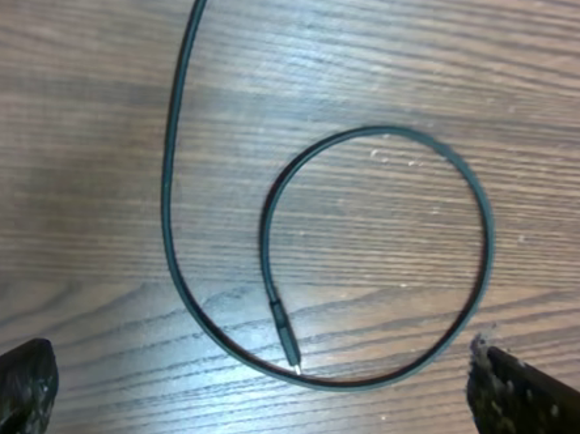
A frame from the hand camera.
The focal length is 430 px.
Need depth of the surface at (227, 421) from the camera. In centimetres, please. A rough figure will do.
23 centimetres
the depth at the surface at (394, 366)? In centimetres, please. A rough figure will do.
24 centimetres
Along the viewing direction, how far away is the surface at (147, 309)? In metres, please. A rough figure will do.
0.20 metres
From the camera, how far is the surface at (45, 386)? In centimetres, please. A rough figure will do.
9 centimetres
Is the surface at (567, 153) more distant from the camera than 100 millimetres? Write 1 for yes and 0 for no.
1
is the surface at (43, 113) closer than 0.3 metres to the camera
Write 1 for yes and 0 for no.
1
